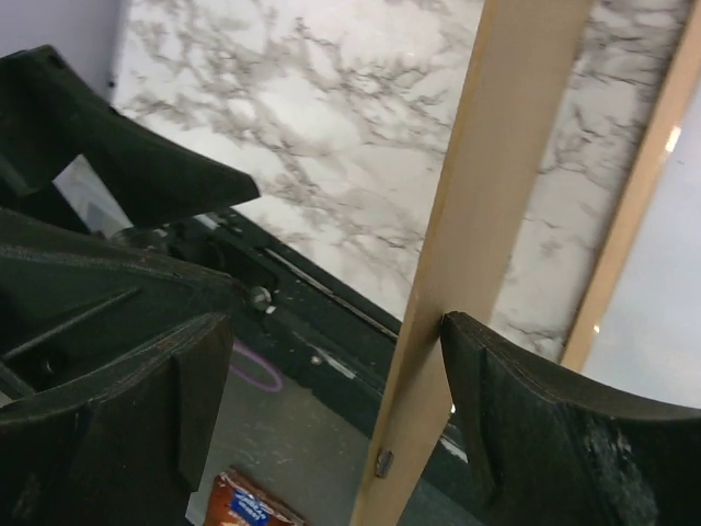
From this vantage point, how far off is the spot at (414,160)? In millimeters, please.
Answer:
Around 405mm.
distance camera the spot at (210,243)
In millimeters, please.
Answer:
Maybe 529mm.
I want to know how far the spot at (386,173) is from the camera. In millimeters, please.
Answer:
The camera is 421mm from the spot at (386,173).
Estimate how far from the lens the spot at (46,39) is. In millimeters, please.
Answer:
Around 518mm.
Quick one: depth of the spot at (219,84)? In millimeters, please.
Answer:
About 488mm from the camera.
